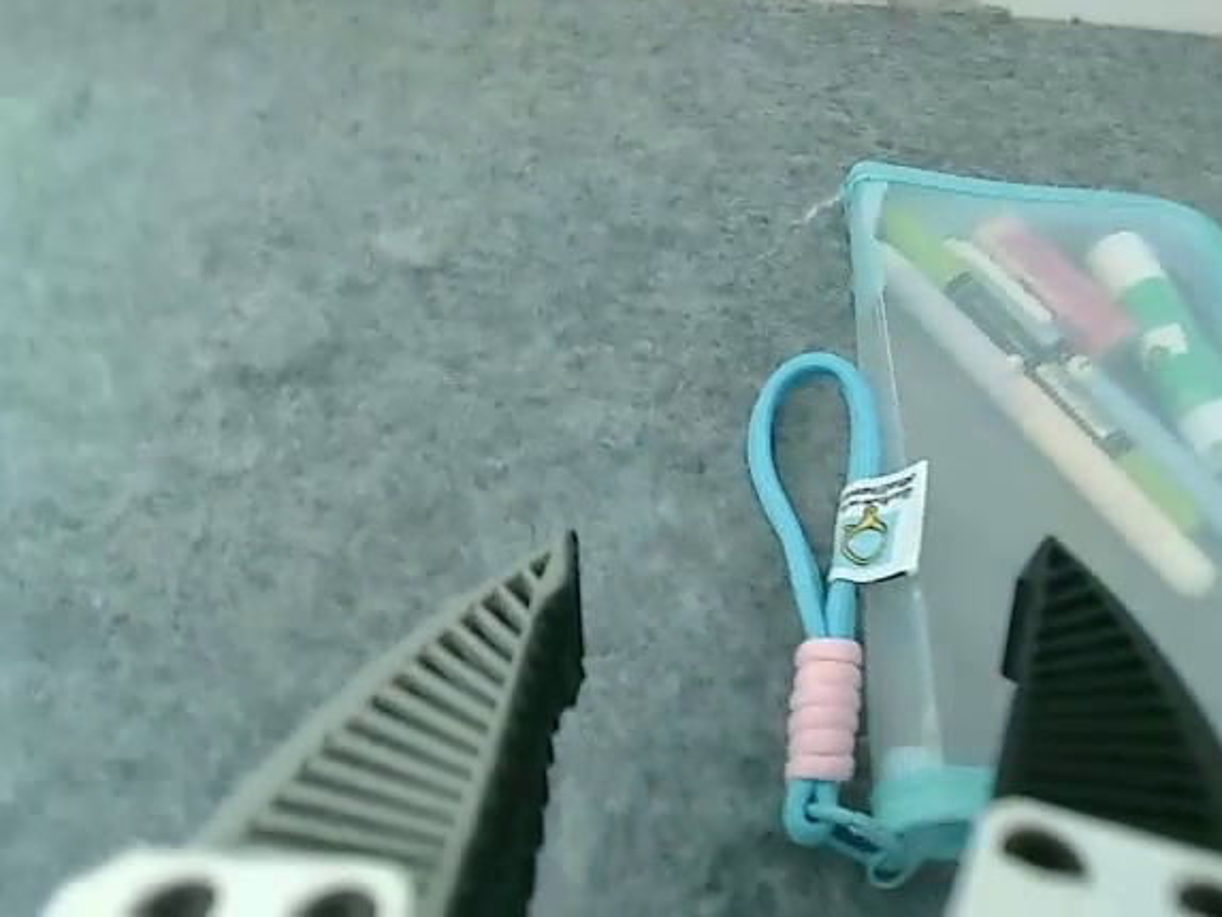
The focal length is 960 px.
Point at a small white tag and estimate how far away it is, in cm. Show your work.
Position in the image: (879, 523)
Edges: (836, 516), (923, 525)
Size in the image = √((923 − 836)² + (525 − 516)²) = 87 px
True size ≈ 2.3 cm
Depth = focal length × true size / size in the image = 960 × 2.3 / 87 = 25.4 cm
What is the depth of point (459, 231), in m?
0.328
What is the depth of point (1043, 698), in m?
0.096
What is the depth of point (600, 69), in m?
0.395
